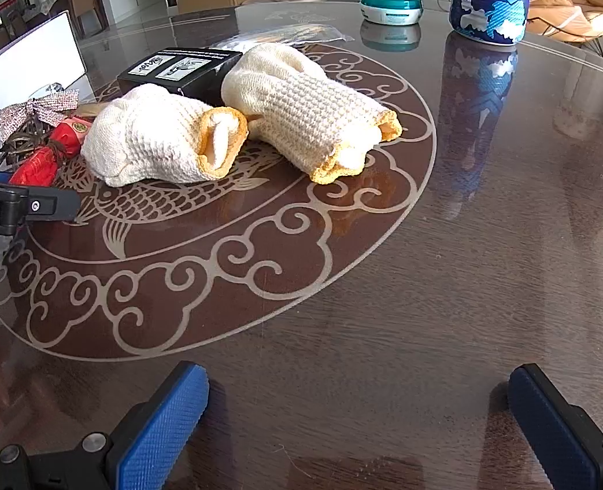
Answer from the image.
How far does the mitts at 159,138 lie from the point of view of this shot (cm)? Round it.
~15 centimeters.

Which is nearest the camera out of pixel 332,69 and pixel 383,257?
Pixel 383,257.

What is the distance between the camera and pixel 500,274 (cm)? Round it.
~12 centimeters.

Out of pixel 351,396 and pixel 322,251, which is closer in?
Pixel 351,396.

